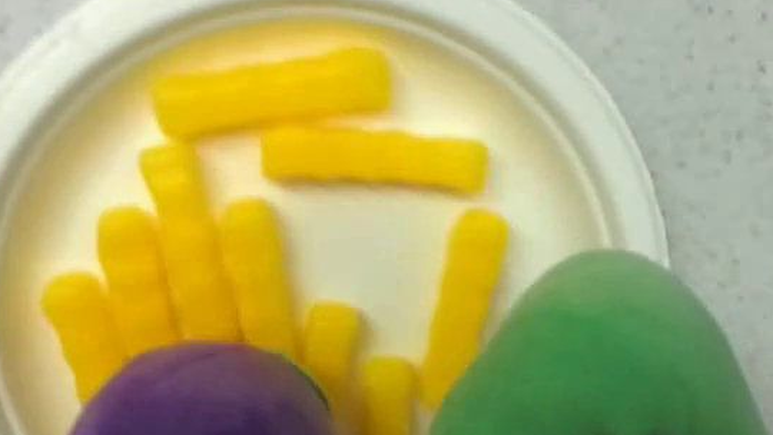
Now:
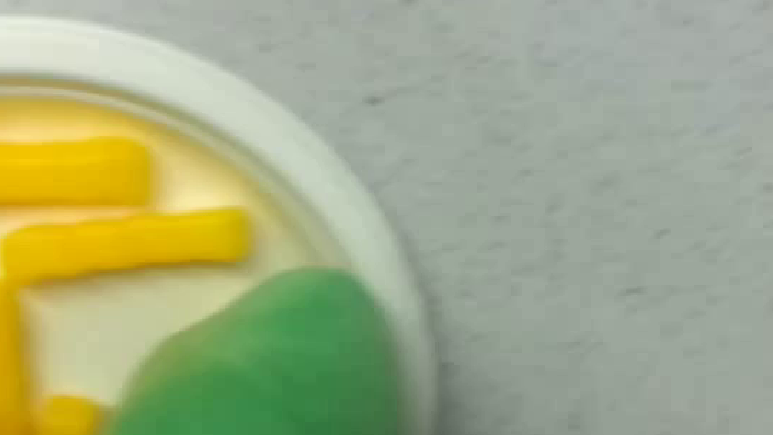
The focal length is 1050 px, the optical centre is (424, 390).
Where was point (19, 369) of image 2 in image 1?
[282, 281]
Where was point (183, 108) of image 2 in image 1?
[423, 10]
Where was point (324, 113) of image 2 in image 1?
[541, 2]
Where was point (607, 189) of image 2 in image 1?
out of view
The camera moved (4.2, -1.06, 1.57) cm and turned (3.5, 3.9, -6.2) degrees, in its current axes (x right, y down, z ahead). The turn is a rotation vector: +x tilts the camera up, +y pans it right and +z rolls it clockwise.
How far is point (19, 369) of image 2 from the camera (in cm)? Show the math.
Same point in image 1: (282, 281)
Lens distortion: small
Without the rotation = (282, 281) rotated by (-3.5, -3.9, 6.2) degrees = (219, 326)
Parallax in x = 219 - 19 = 200 px
Pixels from centre = 219 - 424 = -205 px
Depth = (focal length * move right - pixels from centre * move ahead) / parallax = (1050 * 4.2 - (-205) * 1.57) / 200 = (4410 - (-321.85)) / 200 = 4731.85 / 200 = 23.7 cm
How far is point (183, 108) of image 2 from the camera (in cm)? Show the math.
Same point in image 1: (423, 10)
Lens distortion: small
Without the rotation = (423, 10) rotated by (-3.5, -3.9, 6.2) degrees = (389, 79)
Parallax in x = 389 - 183 = 206 px
Pixels from centre = 389 - 424 = -35 px
Depth = (focal length * move right - pixels from centre * move ahead) / parallax = (1050 * 4.2 - (-35) * 1.57) / 206 = (4410 - (-54.95)) / 206 = 4464.95 / 206 = 21.7 cm
